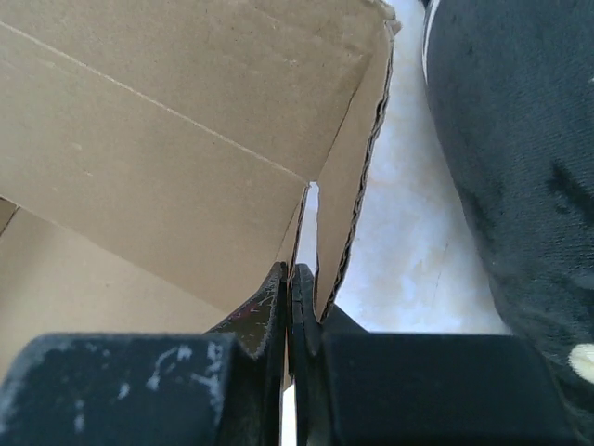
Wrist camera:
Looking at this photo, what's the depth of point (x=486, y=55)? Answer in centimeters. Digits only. 23
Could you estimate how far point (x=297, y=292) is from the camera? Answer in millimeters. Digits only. 111
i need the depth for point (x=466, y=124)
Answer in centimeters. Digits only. 25
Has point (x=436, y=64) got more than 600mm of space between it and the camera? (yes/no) no
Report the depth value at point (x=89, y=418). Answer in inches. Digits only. 1
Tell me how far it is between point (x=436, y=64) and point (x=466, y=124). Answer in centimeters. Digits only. 6
